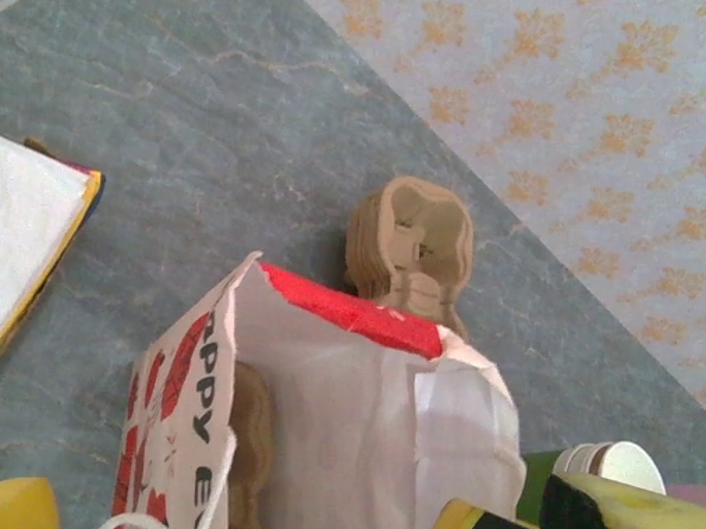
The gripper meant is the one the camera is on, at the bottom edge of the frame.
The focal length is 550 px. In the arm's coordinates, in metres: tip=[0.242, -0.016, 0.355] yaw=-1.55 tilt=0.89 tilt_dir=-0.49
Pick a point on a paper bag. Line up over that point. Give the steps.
Paper bag: pixel (396, 421)
Going straight down, the gripper lands at: (48, 475)
Error right in the image ≈ 0.149 m
Error up in the image ≈ 0.028 m
Image right, in the arm's axes = (cos(yaw), sin(yaw)) = (cos(-1.55), sin(-1.55)) = (0.021, -1.000)
Image up, in the arm's axes = (-sin(yaw), cos(yaw)) = (1.000, 0.021)
Move = error right * image right + error up * image up = 0.149 * (0.021, -1.000) + 0.028 * (1.000, 0.021) = (0.031, -0.148) m
New position = tip + move = (0.242, -0.016) + (0.031, -0.148) = (0.273, -0.164) m
Length of the move = sqrt(0.031^2 + (-0.148)^2) = 0.151 m
Lined up before moving (within 0.02 m)? 0.151 >= 0.02, so no
